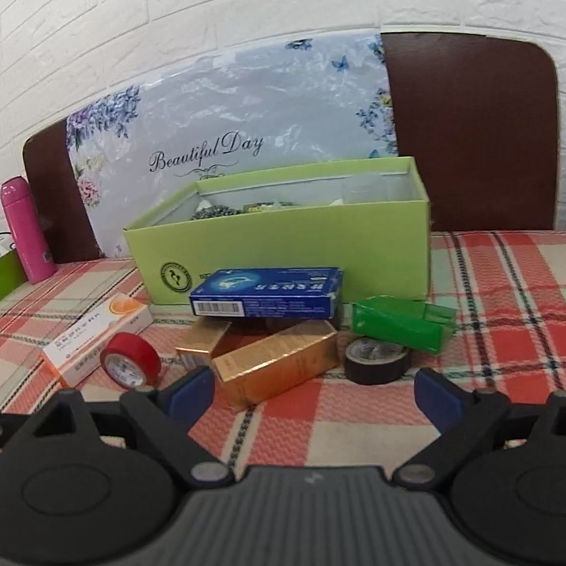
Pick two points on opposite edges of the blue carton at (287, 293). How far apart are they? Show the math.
True size ≈ 11.3 cm
Edges: (189, 295), (340, 293)
Size in the image = √((340 − 189)² + (295 − 293)²) = 151 px
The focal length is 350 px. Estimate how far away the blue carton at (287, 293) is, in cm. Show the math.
Depth = focal length × true size / size in the image = 350 × 11.3 / 151 = 26.2 cm
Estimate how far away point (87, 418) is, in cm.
6.6
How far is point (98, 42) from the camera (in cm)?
36.6
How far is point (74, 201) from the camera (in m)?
0.484
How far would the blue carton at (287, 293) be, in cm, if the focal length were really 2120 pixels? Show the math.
Depth = focal length × true size / size in the image = 2120 × 11.3 / 151 = 158.6 cm
